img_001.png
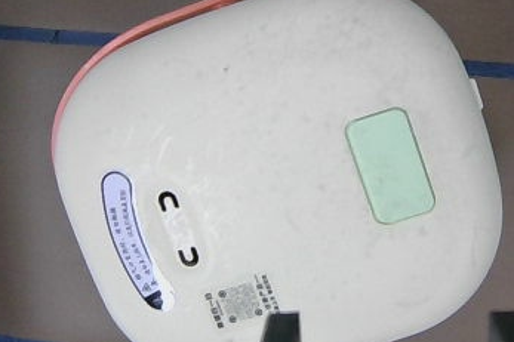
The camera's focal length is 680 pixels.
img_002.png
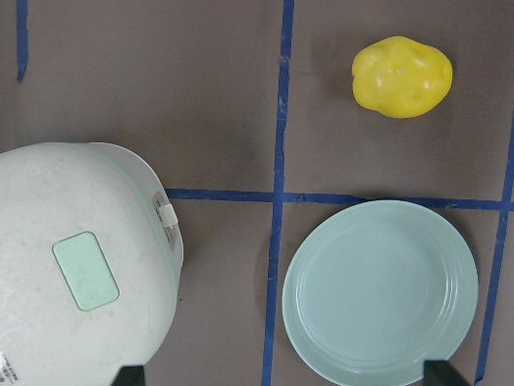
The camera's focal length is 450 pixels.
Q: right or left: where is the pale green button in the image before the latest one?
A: Right.
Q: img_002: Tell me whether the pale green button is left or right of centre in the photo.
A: Left.
